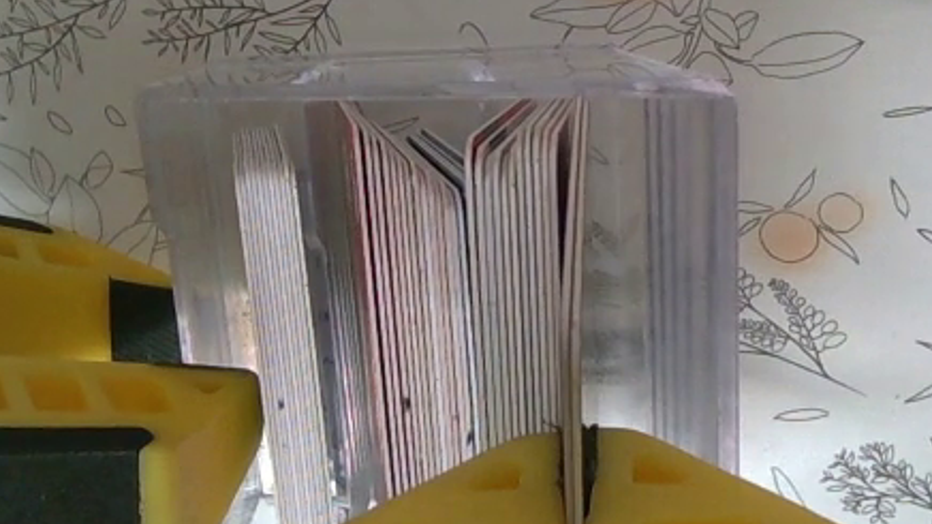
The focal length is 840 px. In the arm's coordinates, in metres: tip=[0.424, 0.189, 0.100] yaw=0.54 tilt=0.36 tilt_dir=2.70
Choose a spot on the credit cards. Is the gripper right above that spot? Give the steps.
Credit cards: at (449, 287)
Where the gripper would land: (645, 280)
Gap right in the picture ≈ -0.031 m
Gap up in the picture ≈ 0.006 m
Picture right, in the arm's axes = (cos(yaw), sin(yaw)) = (cos(0.54), sin(0.54)) = (0.858, 0.514)
Picture up, in the arm's axes = (-sin(yaw), cos(yaw)) = (-0.514, 0.858)
Move = gap right × picture right + gap up × picture up = -0.031 × (0.858, 0.514) + 0.006 × (-0.514, 0.858) = (-0.030, -0.011) m
New position = tip + move = (0.424, 0.189) + (-0.030, -0.011) = (0.394, 0.178) m
Distance to move = √((-0.030)² + (-0.011)²) = 0.032 m
Lined up (within 0.02 m)? 0.032 ≥ 0.02, so no
